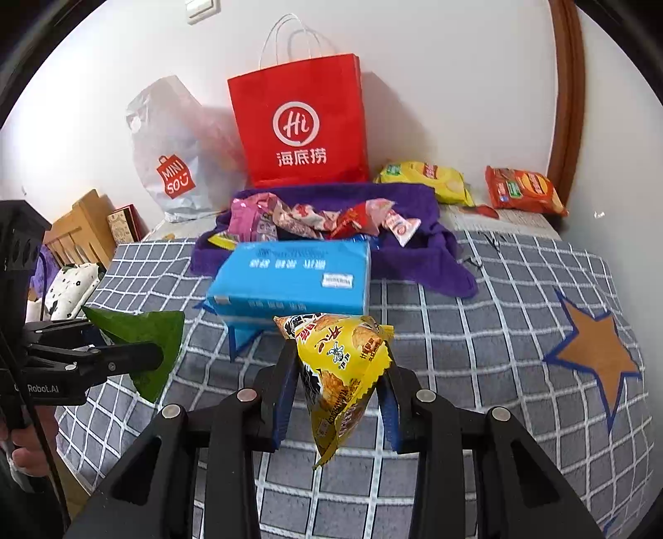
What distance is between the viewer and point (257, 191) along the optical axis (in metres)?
0.46

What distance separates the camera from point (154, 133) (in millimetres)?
329

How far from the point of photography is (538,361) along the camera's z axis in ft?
0.60

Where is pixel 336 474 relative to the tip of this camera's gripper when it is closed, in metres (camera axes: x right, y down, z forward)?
(-0.001, 0.103, 0.019)

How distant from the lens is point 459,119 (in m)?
0.41

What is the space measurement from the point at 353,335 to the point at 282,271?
15.2cm

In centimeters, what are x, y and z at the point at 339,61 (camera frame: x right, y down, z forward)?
(0.5, -33.8, 28.6)

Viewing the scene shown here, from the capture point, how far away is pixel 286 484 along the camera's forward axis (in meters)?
0.14

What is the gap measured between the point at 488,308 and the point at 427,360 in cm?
9.8

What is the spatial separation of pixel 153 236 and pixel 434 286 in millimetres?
581

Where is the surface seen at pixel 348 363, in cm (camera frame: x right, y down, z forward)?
(0.4, 2.9, 9.0)

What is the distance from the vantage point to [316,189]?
44.4 centimetres

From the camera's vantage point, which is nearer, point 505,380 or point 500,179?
point 505,380

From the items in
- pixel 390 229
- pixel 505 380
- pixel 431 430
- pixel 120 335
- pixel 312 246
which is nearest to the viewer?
pixel 431 430

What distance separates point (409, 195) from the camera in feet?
1.32

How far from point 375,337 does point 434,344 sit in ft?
0.50

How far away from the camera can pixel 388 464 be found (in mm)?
150

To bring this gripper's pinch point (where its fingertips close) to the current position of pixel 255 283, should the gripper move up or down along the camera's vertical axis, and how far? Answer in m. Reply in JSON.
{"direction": "up", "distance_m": 0.035}

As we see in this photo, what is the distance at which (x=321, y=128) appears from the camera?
1.235 feet

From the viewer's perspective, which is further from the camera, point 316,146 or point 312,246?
point 316,146

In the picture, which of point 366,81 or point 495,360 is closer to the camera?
point 495,360

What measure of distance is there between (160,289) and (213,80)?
46.7 cm

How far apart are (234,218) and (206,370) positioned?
0.20m

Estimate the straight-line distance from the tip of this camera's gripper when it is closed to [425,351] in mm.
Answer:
126

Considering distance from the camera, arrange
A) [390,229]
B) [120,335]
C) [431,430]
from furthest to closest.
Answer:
[390,229]
[120,335]
[431,430]

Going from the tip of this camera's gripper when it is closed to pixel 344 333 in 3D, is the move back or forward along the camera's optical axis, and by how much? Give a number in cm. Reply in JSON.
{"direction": "back", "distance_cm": 3.0}

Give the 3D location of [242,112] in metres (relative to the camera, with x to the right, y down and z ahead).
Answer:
(-0.168, -0.305, 0.364)
